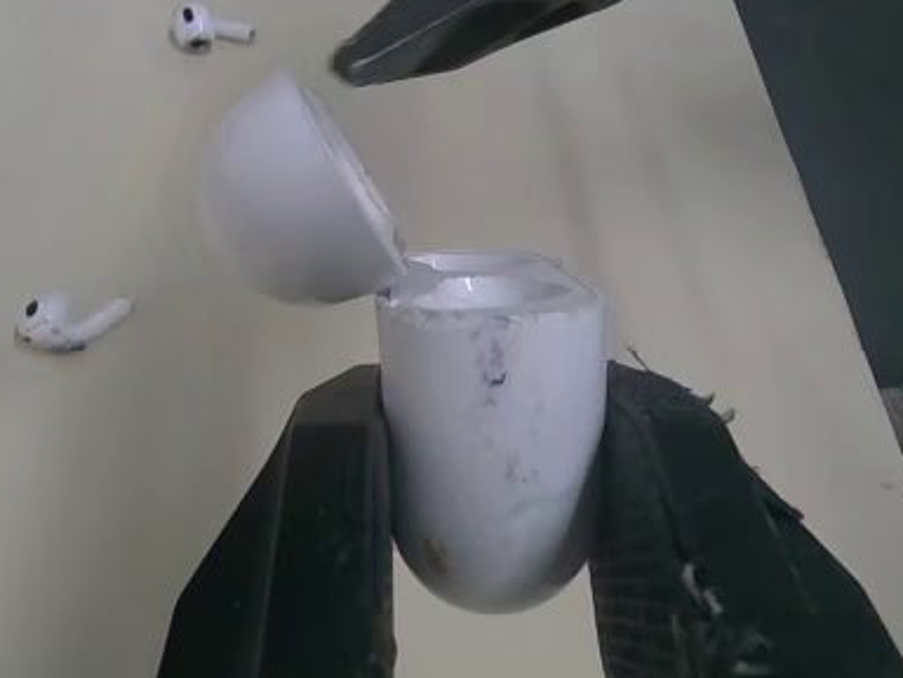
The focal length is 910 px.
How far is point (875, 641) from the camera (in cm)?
6.0
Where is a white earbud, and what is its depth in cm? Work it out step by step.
Position in the image: (45, 326)
Endpoints: (20, 320), (111, 327)
Span in the image = √((111 − 20)² + (327 − 320)²) = 91 px
Actual span ≈ 2.3 cm
Depth = focal length × actual span / span in the image = 910 × 2.3 / 91 = 23.0 cm
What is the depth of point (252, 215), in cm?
8.1
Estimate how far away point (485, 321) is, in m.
0.07
